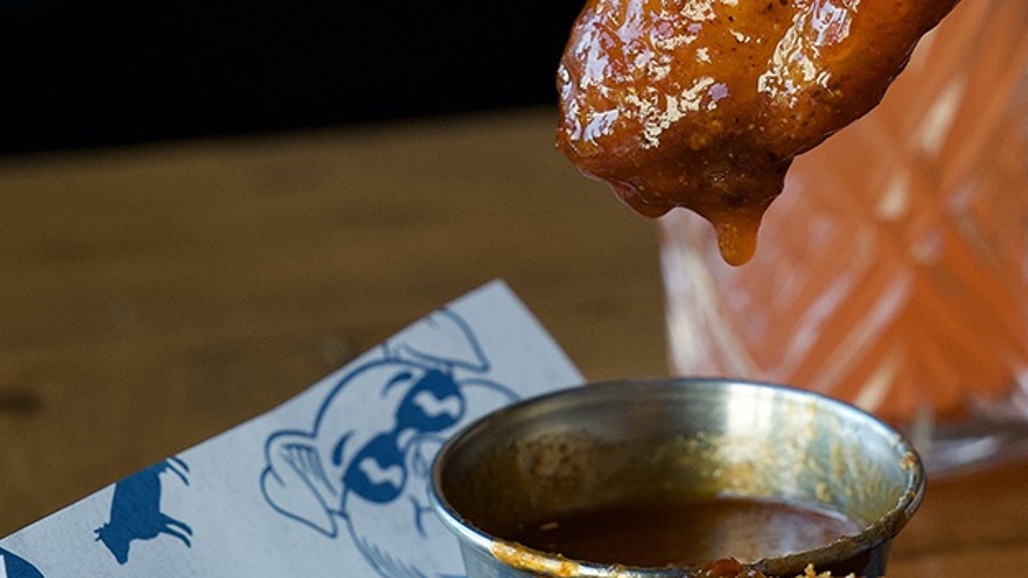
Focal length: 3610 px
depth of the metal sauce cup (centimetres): 49.4
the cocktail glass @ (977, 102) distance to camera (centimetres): 58.4
